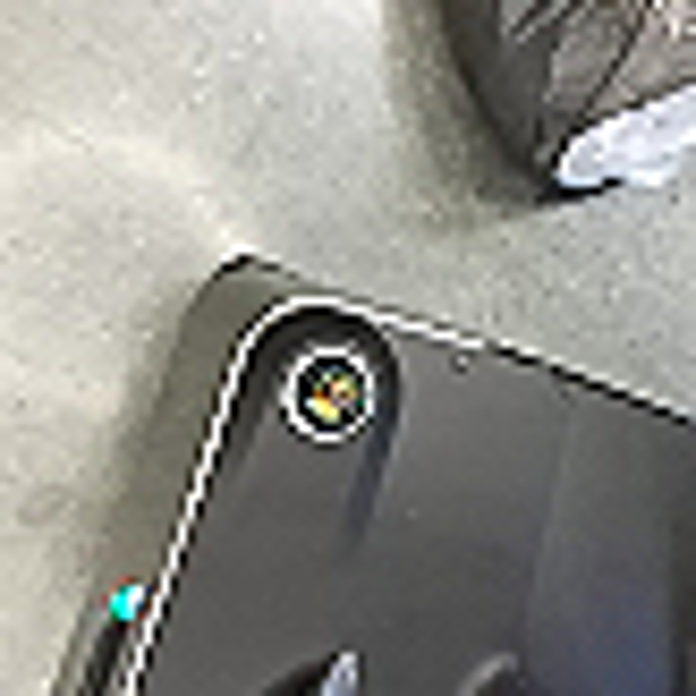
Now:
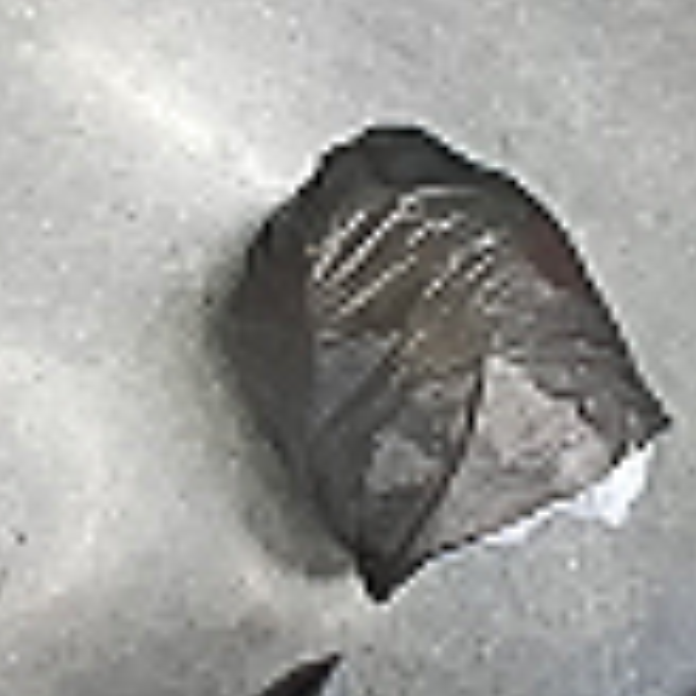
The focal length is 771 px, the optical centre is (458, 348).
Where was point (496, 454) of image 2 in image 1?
[667, 31]
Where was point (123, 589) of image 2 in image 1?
[339, 165]
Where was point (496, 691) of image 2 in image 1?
[616, 329]
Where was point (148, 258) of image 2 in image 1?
out of view
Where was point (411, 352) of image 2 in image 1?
out of view
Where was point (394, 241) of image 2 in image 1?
out of view
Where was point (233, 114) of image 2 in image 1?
out of view
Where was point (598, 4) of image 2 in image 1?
out of view
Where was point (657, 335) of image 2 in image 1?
out of view
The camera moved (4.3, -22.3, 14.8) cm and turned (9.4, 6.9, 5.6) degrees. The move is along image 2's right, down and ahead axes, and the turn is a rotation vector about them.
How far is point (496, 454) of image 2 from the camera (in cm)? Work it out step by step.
Match in image 1: (667, 31)
Lens distortion: small
With the camera's turn undone = (667, 31) rotated by (-9.4, -6.9, -5.6) degrees = (538, 163)
Parallax in y = 163 - 454 = -291 px
Pixels from centre = 163 - 348 = -185 px
Depth = (focal length × move down - pixels from centre × move ahead) / parallax = (771 × (-22.3) - (-185) × 14.8) / (-291) = (-17193.3 - (-2738)) / (-291) = -14455.3 / (-291) = 49.7 cm
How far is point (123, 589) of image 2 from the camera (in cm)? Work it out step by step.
Match in image 1: (339, 165)
Lens distortion: small
With the camera's turn undone = (339, 165) rotated by (-9.4, -6.9, -5.6) degrees = (234, 309)
Parallax in y = 309 - 589 = -280 px
Pixels from centre = 309 - 348 = -39 px
Depth = (focal length × move down - pixels from centre × move ahead) / parallax = (771 × (-22.3) - (-39) × 14.8) / (-280) = (-17193.3 - (-577.2)) / (-280) = -16616.1 / (-280) = 59.3 cm
